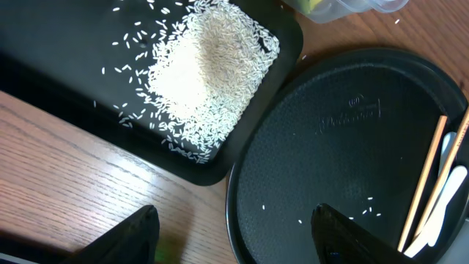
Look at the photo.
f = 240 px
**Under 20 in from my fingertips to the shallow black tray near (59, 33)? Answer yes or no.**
Yes.

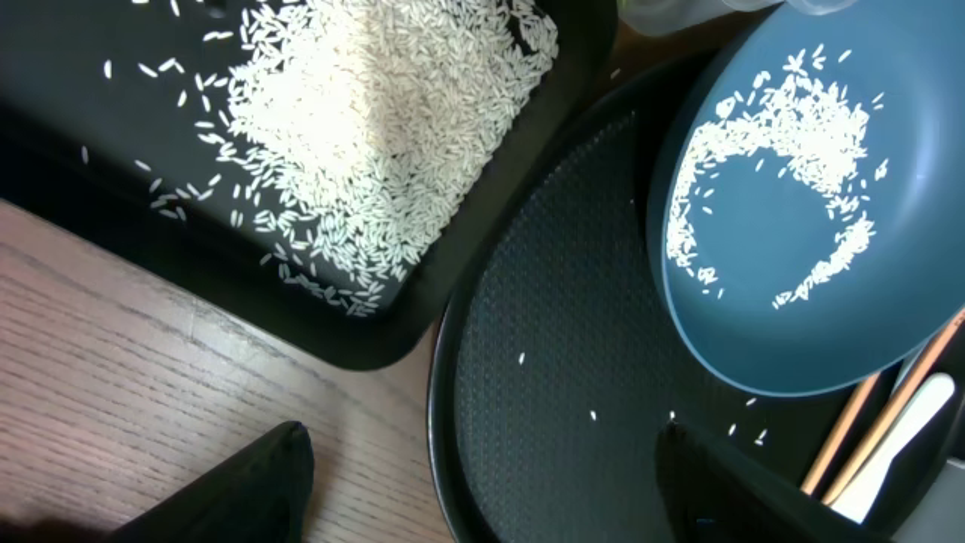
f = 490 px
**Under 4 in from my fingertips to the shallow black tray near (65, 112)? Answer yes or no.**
No.

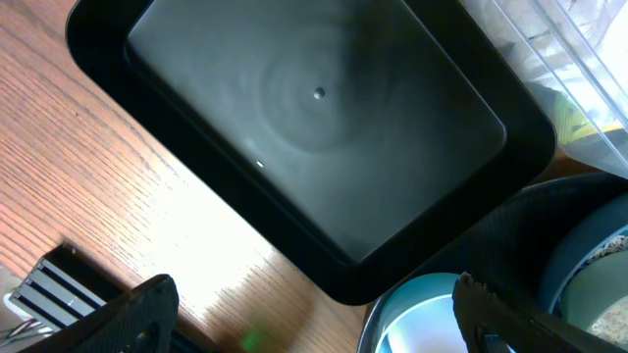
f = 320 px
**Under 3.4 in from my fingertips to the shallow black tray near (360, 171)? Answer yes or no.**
No.

